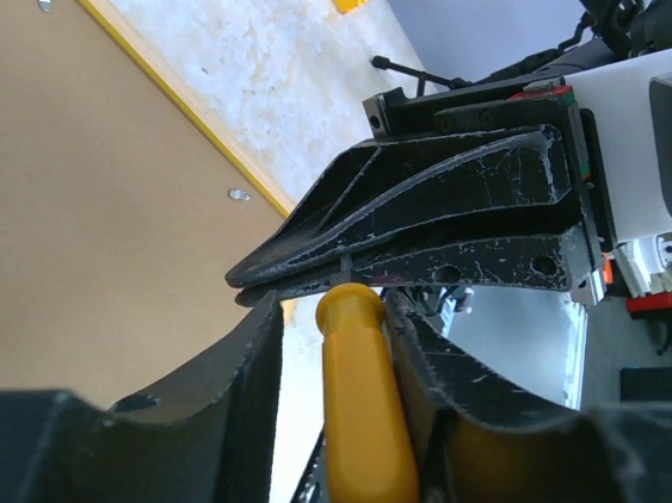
The front-to-back separation from pixel (208, 172) back to pixel (277, 91) is 9.0 centimeters.
Of the pair pixel (536, 229) and pixel (189, 436), the one farther out is pixel (536, 229).
The estimated depth of pixel (156, 422) from the camera is 6.2 centimeters.
